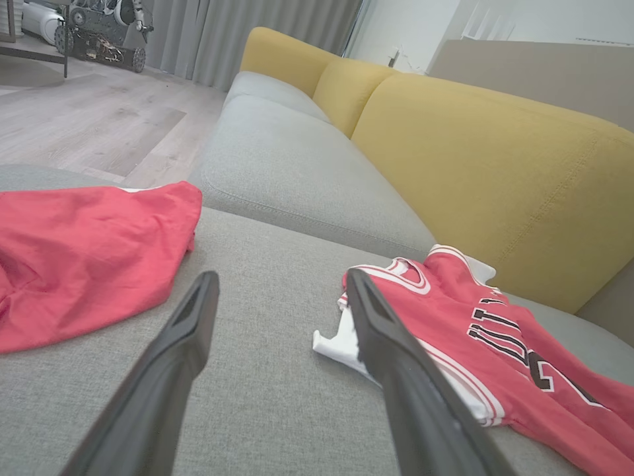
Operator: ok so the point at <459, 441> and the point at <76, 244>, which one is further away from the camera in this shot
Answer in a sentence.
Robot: Of the point at <459, 441> and the point at <76, 244>, the more remote from the camera is the point at <76, 244>.
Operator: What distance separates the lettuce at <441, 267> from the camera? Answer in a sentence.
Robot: I'd need a view that shows the lettuce, and this one doesn't.
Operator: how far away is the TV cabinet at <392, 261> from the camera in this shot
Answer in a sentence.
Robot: I don't see the TV cabinet anywhere in the frame.
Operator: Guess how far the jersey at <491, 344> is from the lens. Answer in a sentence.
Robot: The camera depth at the jersey at <491, 344> is 0.320 m.
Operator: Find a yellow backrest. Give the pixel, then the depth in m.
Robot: <505, 166>, 0.706 m
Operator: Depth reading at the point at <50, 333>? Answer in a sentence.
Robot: The camera depth at the point at <50, 333> is 0.172 m.
